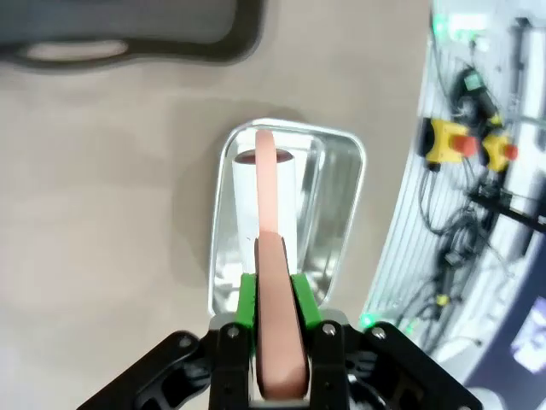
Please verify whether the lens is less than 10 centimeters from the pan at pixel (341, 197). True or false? False
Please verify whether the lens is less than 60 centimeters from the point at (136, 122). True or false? True
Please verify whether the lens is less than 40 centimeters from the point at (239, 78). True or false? True
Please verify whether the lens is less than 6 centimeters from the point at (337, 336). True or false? False
